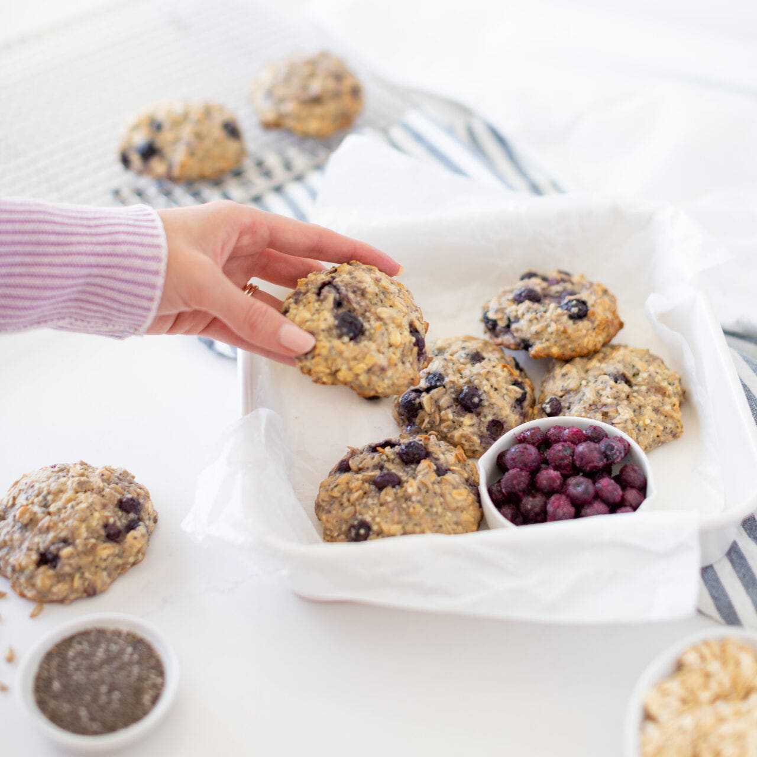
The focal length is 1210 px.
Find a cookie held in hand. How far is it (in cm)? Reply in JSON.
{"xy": [359, 330], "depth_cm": 60.4}
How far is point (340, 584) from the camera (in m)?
0.581
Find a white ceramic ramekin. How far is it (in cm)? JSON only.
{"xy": [546, 423], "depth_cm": 63.9}
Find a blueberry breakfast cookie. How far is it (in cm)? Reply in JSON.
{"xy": [399, 491], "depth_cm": 61.2}
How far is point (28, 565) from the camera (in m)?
0.604
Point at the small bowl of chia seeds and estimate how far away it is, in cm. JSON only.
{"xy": [99, 681], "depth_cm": 55.4}
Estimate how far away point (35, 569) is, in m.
0.605
